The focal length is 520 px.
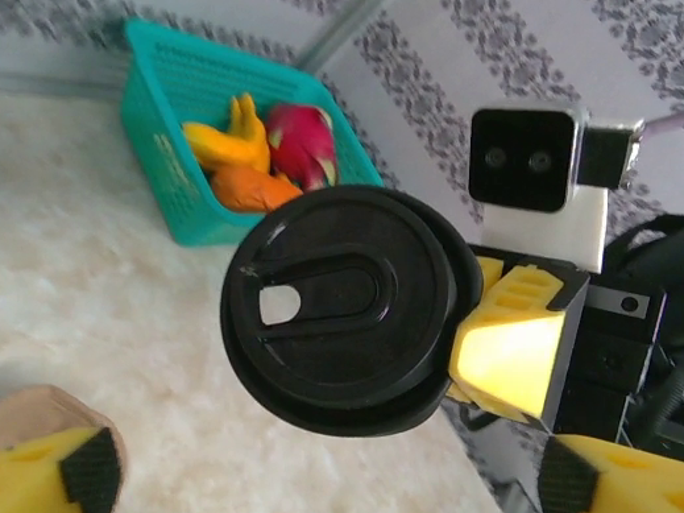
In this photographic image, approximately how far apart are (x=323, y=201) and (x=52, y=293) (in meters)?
0.35

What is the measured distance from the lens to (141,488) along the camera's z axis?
397 mm

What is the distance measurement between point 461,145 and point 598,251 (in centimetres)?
56.6

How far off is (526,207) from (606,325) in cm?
5.7

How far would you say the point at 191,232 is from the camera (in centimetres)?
53.9

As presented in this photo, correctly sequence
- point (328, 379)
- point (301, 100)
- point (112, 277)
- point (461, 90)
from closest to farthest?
point (328, 379) → point (112, 277) → point (461, 90) → point (301, 100)

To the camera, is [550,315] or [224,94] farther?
[224,94]

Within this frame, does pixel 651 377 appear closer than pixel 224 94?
Yes

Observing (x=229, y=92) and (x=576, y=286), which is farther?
(x=229, y=92)

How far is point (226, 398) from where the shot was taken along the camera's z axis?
49.9 cm

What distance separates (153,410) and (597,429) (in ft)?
1.18

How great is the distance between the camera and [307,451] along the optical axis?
0.54 metres

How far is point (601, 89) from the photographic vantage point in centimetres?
65.5

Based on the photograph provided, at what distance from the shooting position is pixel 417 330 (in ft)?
0.52

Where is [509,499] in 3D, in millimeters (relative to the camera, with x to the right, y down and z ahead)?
(244, 355, 754)

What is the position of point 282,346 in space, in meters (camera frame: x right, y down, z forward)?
(-0.019, 0.029, 0.165)

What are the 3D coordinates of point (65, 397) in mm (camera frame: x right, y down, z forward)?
(-191, 97, 347)

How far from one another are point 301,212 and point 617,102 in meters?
0.61

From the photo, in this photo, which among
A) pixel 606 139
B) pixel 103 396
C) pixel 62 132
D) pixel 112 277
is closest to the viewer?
pixel 606 139

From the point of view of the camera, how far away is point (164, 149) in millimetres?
533

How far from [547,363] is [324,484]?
0.43m

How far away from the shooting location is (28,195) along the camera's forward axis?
1.521 feet

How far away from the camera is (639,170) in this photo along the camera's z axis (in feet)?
2.10
